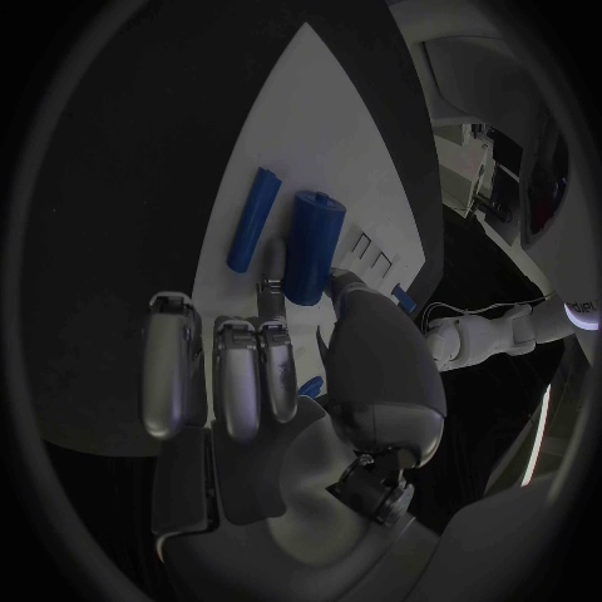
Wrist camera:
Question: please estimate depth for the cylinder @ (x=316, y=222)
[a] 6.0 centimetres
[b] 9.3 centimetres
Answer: [b] 9.3 centimetres

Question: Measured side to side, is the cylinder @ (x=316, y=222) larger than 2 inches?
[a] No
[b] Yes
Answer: [a] No

